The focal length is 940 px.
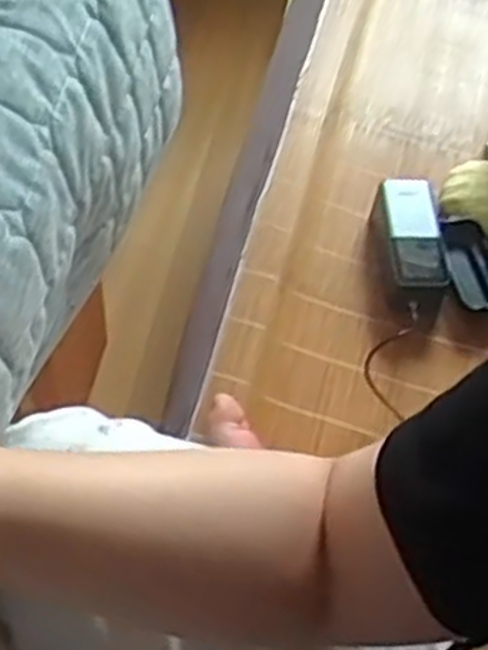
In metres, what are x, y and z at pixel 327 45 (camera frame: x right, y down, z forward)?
(0.093, -0.313, 1.042)

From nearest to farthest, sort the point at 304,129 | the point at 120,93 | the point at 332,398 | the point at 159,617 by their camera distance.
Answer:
the point at 159,617, the point at 120,93, the point at 332,398, the point at 304,129

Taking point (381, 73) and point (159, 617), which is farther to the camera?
point (381, 73)

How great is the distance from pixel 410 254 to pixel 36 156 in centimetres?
44.3

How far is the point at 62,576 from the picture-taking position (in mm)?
419

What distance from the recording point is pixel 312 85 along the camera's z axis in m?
1.012

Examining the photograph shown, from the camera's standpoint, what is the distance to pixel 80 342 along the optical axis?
102.6cm

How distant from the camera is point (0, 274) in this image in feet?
1.668

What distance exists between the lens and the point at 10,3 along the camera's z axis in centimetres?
58.1

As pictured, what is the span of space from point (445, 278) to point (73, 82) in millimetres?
432

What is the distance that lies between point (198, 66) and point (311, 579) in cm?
139.1

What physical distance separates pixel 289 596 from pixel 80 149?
31.1cm

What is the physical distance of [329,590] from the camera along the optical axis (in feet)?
1.527

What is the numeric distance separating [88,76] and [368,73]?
514 mm

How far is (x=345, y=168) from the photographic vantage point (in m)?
0.996

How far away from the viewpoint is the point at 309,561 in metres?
0.464

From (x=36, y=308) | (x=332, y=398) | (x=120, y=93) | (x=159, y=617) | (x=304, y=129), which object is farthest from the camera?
(x=304, y=129)

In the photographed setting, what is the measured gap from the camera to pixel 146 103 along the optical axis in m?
0.719

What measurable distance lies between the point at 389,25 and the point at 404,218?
1.039 feet

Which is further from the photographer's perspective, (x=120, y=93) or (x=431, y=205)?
(x=431, y=205)

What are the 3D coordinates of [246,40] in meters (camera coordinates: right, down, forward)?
(0.005, -0.539, 1.762)

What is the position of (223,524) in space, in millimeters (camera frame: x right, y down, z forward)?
(-10, 95, 450)

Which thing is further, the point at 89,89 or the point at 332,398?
the point at 332,398
